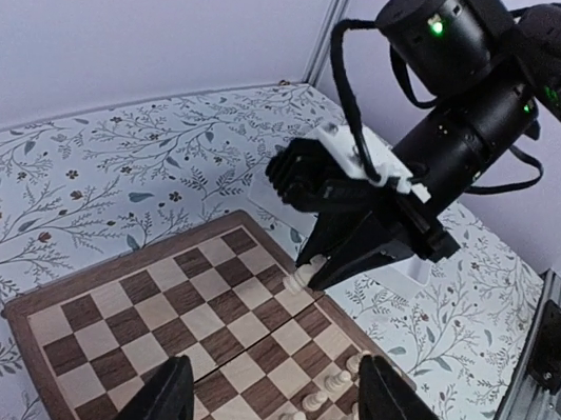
<question>I'd like the distance from the camera to the surface at (327, 406).
a) 284 millimeters
b) 402 millimeters</question>
<answer>a)</answer>
<question>I'm wondering how far the surface at (84, 226) is from the board located at (173, 314).
a) 104 millimeters
b) 156 millimeters</question>
<answer>b)</answer>
<question>how much further is the surface at (110, 19) than the surface at (459, 103) from the cam
a) 1132 millimeters
b) 117 millimeters
c) 531 millimeters
d) 250 millimeters</question>
<answer>d)</answer>
<question>What distance separates the surface at (101, 377) from the camera?
a) 242 millimeters
b) 461 millimeters</question>
<answer>a)</answer>
<question>What's the depth of the board located at (173, 314) in this frame?
a) 499 millimeters
b) 306 millimeters
c) 814 millimeters</question>
<answer>b)</answer>
<question>does the surface at (444, 30) sit closer to the lens than the surface at (275, 351) does
a) No
b) Yes</question>
<answer>b)</answer>
<question>Give me the range from the camera to the surface at (84, 226).
a) 732 millimeters
b) 365 millimeters
c) 182 millimeters</question>
<answer>b)</answer>
<question>Between the surface at (444, 30) and the surface at (101, 377), what's the distance?
a) 335 millimeters
b) 568 millimeters</question>
<answer>a)</answer>
